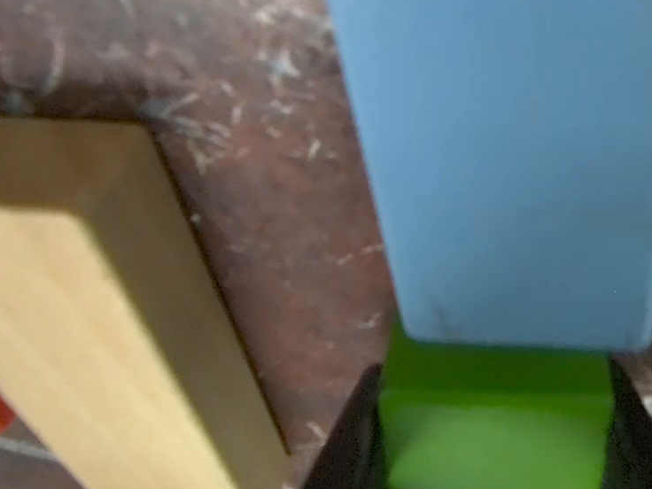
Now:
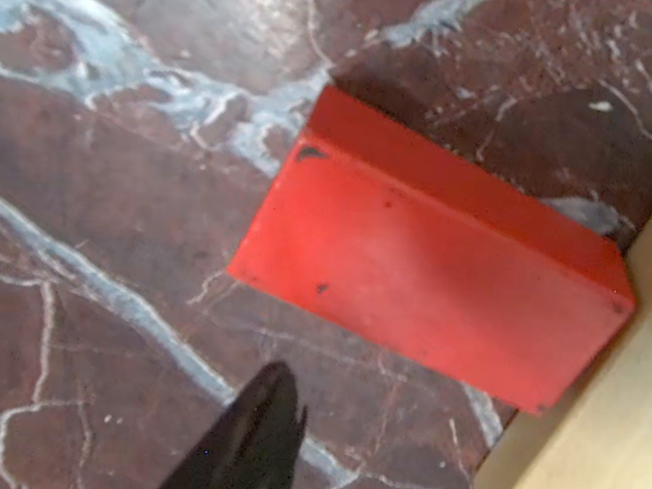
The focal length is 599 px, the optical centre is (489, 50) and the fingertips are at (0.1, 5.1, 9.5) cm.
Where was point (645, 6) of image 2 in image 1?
out of view
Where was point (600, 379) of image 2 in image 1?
[2, 391]
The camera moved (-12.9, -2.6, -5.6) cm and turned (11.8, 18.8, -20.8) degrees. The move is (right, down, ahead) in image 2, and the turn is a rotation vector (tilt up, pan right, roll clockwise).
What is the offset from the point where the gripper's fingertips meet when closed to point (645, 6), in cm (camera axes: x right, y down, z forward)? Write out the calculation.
Same point in image 1: out of view, so can't triangulate
Depth ≈ 9.6 cm
Right of the camera = (x − centre x) × depth / focal length = (645 − 489) × 9.6 / 599 = 2.5 cm
Down from the camera = (y − centre y) × depth / focal length = (6 − 50) × 9.6 / 599 = -0.7 cm
Offset = (right, down, depth) − fingertips = (2.5, -0.7, 9.6) − (0.1, 5.1, 9.5) = (2.4, -5.8, 0.1) cm
Between the fingers? no
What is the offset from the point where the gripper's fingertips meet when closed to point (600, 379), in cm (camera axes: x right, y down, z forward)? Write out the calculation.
Same point in image 1: (2, 391)
Lens distortion: small
Corrected for the turn = (2, 391) rotated by (-11.8, -18.8, 20.8) degrees = (-850, 427)
Shift in x = -850 − 600 = -1450 px
Pixels from centre = -850 − 489 = -1339 px
Depth = (focal length × move right − pixels from centre × move ahead) / shift = (599 × (-12.9) − (-1339) × (-5.6)) / (-1450) = (-7727.1 − 7498.4) / (-1450) = -15225.5 / (-1450) = 10.5 cm
Right of the camera ≈ 2.0 cm
Down from the camera ≈ 5.4 cm
Offset = (right, down, depth) − fingertips = (2.0, 5.4, 10.5) − (0.1, 5.1, 9.5) = (1.9, 0.3, 1.0) cm
Between the fingers? maybe
